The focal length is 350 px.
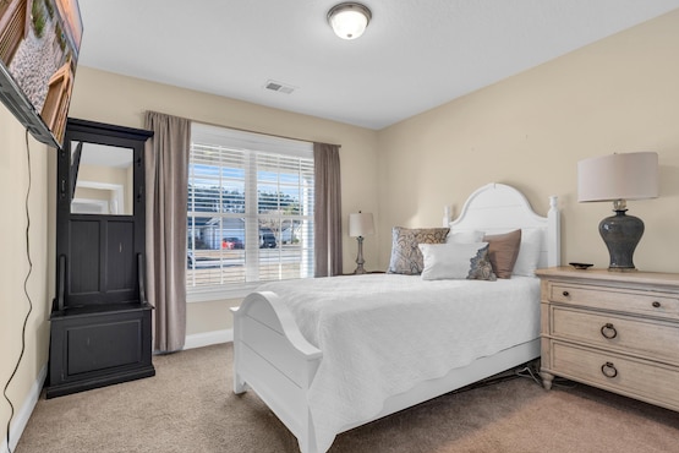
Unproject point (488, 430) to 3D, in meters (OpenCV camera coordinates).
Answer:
(0.82, 1.12, 1.90)

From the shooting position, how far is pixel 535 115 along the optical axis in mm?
3096

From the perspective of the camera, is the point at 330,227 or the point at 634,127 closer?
the point at 634,127

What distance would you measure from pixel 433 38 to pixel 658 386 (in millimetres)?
2599

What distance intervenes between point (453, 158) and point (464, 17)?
160 cm

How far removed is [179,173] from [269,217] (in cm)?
105

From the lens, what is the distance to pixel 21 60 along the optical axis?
1.10 metres

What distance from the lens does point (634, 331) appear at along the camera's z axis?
2052mm

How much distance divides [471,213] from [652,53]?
5.54ft

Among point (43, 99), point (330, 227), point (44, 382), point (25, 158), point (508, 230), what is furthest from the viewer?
point (330, 227)

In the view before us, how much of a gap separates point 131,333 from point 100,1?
7.38 feet

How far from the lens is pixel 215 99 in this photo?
3611mm

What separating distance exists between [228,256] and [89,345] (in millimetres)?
1466

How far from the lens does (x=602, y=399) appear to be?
2267 mm

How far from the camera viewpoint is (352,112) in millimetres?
4143

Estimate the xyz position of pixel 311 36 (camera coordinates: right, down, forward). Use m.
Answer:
(-0.21, -1.37, 2.59)

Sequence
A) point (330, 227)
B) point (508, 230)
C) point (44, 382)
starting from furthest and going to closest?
point (330, 227), point (508, 230), point (44, 382)

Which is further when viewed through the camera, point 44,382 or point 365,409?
point 44,382

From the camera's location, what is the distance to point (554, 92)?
9.76 feet

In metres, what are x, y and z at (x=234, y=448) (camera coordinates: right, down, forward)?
(-0.53, 1.12, 1.72)

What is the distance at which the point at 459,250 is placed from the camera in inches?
110

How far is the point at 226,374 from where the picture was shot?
2.72 meters

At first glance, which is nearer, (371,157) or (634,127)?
(634,127)
